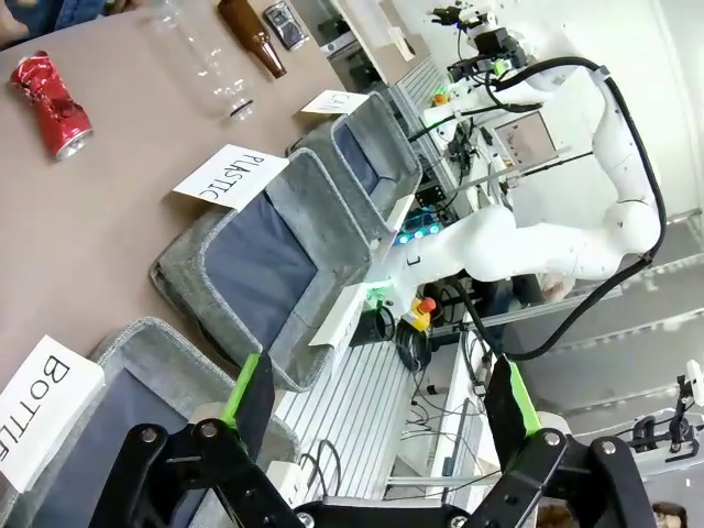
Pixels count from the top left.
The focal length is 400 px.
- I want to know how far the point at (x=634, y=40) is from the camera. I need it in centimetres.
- It's 233.4 cm away.
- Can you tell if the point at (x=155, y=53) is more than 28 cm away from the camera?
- yes
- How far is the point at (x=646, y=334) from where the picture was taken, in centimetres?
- Somewhere near 241.8 cm.
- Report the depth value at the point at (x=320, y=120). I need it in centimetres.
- Close to 79.3 cm.
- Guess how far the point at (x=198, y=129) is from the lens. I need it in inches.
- It's roughly 20.9 in from the lens.
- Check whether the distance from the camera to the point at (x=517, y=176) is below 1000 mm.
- no
